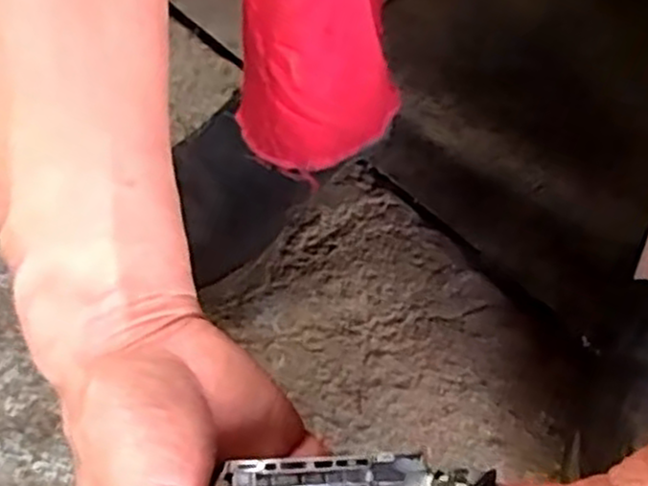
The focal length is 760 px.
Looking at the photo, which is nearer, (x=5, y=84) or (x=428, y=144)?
(x=5, y=84)

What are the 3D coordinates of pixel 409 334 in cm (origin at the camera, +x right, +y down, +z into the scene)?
(5.5, 5.8, 47.2)

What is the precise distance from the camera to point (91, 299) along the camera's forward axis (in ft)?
0.95

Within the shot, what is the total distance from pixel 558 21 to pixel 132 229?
1.696 feet

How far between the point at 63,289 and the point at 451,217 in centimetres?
33.0

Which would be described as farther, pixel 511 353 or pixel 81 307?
pixel 511 353

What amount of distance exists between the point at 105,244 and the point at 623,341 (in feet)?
0.86

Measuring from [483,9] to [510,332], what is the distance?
1.133 feet

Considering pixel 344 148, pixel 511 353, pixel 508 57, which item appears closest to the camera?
pixel 344 148

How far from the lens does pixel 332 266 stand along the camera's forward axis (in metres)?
0.51

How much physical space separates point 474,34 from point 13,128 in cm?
47.7

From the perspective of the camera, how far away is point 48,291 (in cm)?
28.7

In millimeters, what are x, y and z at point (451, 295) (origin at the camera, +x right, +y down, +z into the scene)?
(84, 35, 492)

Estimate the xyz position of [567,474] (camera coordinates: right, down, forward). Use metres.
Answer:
(0.130, 0.124, 0.385)

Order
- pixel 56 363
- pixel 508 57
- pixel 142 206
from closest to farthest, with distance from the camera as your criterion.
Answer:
pixel 56 363, pixel 142 206, pixel 508 57

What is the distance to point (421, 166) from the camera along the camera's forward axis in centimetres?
58.5

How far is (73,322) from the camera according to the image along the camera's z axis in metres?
0.28

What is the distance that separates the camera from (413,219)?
21.56 inches

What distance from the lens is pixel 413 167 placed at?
0.58m

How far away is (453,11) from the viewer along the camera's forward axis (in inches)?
27.09

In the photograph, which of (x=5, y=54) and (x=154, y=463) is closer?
(x=154, y=463)

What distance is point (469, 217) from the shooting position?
0.56 meters

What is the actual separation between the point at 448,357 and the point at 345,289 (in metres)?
0.08
